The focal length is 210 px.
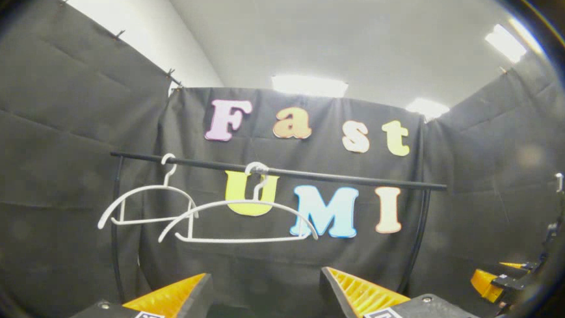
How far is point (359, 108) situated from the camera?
134.9 cm

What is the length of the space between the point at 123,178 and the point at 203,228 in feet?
1.916

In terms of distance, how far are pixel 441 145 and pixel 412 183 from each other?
84.0cm

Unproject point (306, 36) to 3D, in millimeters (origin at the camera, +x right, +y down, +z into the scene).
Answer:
(334, -1728, 2158)

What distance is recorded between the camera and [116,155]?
1.758 feet

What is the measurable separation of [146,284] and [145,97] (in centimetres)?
141.2

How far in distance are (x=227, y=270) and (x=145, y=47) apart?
199.9cm

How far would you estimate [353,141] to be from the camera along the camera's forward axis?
1262mm

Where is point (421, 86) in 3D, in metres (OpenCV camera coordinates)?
(2.244, -1.331, 2.571)

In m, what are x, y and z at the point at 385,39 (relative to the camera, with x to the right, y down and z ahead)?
(1.305, -1.673, 1.929)

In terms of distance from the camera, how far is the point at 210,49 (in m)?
2.412

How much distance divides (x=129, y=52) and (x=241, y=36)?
1648 millimetres

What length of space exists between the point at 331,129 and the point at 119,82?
142.8cm

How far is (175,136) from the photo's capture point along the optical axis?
124.2 cm

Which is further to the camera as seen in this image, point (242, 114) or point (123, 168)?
point (242, 114)

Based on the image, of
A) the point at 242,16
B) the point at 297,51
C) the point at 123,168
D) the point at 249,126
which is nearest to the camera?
the point at 123,168

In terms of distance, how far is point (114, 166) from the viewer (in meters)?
0.885

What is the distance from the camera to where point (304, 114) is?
4.446ft

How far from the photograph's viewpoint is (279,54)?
8.384 feet

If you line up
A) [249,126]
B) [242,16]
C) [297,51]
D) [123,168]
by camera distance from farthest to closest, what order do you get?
1. [297,51]
2. [242,16]
3. [249,126]
4. [123,168]

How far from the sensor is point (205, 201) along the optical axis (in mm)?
1128

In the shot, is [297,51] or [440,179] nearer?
[440,179]

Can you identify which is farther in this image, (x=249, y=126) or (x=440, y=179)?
(x=249, y=126)
